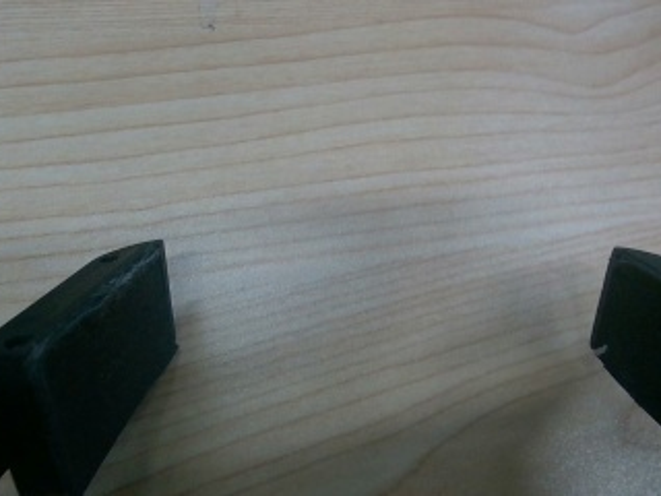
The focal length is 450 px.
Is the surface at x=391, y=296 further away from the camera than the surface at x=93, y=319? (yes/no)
yes
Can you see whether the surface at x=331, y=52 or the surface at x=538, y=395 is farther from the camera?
the surface at x=331, y=52
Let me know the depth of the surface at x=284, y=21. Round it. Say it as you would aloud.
fifteen centimetres
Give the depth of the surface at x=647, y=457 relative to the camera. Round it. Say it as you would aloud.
nine centimetres
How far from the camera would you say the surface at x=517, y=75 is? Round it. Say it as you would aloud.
fourteen centimetres
